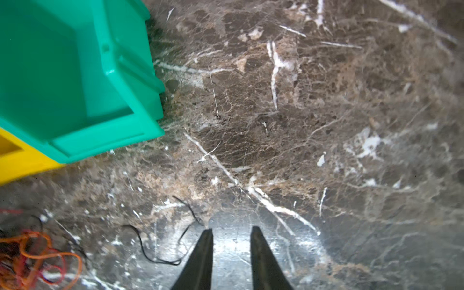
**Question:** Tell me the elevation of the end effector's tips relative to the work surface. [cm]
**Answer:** The drop is 8.2 centimeters.

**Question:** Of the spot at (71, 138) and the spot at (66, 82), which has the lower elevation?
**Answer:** The spot at (66, 82) is lower.

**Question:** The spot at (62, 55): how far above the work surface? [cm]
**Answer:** It's 2.4 centimeters up.

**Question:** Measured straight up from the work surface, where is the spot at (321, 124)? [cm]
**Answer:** It's 0.0 centimeters up.

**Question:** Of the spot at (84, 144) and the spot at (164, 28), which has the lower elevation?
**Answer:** It's the spot at (164, 28).

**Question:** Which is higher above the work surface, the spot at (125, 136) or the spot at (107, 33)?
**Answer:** The spot at (107, 33) is higher.

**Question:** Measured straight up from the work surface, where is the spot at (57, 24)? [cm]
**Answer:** It's 2.5 centimeters up.

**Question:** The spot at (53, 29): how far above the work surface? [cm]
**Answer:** It's 2.9 centimeters up.

